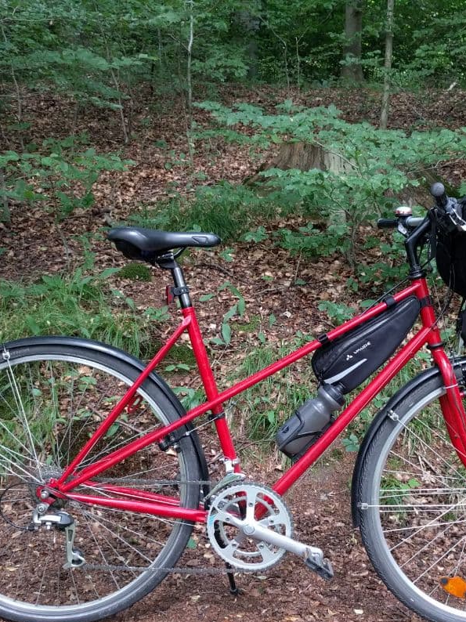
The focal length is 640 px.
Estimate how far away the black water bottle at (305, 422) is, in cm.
219.1
